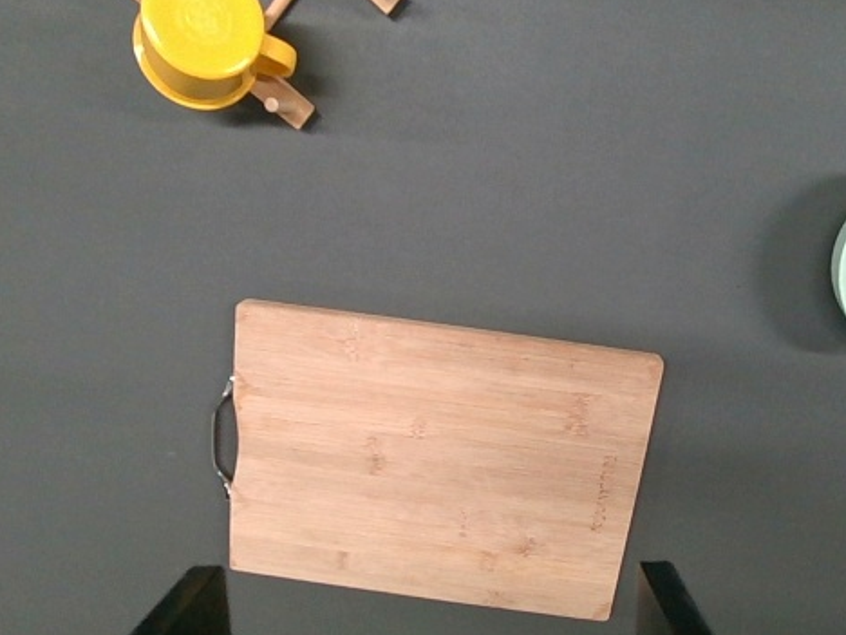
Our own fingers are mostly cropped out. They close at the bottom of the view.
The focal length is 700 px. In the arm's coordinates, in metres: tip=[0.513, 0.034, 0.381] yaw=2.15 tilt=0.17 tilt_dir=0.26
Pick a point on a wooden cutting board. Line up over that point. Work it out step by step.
Wooden cutting board: pixel (434, 462)
Going straight down, the gripper lands at: (492, 300)
Error right in the picture: about -0.047 m
Error up in the picture: about -0.130 m
Picture right, in the arm's axes = (cos(yaw), sin(yaw)) = (cos(2.15), sin(2.15)) = (-0.547, 0.837)
Picture up, in the arm's axes = (-sin(yaw), cos(yaw)) = (-0.837, -0.547)
Move = error right * picture right + error up * picture up = -0.047 * (-0.547, 0.837) + (-0.130) * (-0.837, -0.547) = (0.135, 0.032) m
Target = tip + move = (0.513, 0.034) + (0.135, 0.032) = (0.648, 0.066) m
Distance to move = sqrt(0.135^2 + 0.032^2) = 0.139 m
Lined up to begin with (within 0.02 m)? 0.139 >= 0.02, so no
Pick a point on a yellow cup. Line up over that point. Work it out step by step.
Yellow cup: pixel (203, 46)
Going straight down, the gripper lands at: (492, 300)
Error right in the picture: about -0.157 m
Error up in the picture: about 0.168 m
Picture right, in the arm's axes = (cos(yaw), sin(yaw)) = (cos(2.15), sin(2.15)) = (-0.547, 0.837)
Picture up, in the arm's axes = (-sin(yaw), cos(yaw)) = (-0.837, -0.547)
Move = error right * picture right + error up * picture up = -0.157 * (-0.547, 0.837) + 0.168 * (-0.837, -0.547) = (-0.055, -0.223) m
Target = tip + move = (0.513, 0.034) + (-0.055, -0.223) = (0.458, -0.189) m
Distance to move = sqrt((-0.055)^2 + (-0.223)^2) = 0.230 m
Lined up to begin with (within 0.02 m)? 0.230 >= 0.02, so no
